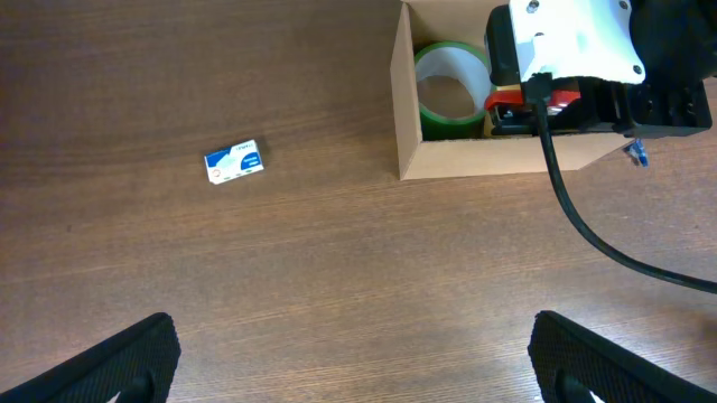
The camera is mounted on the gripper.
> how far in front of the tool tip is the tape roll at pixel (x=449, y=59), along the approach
roughly 32.9 cm
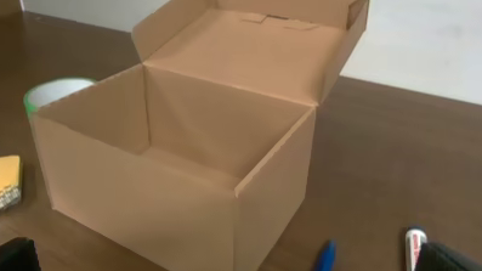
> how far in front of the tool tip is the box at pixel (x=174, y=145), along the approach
roughly 31.2 cm
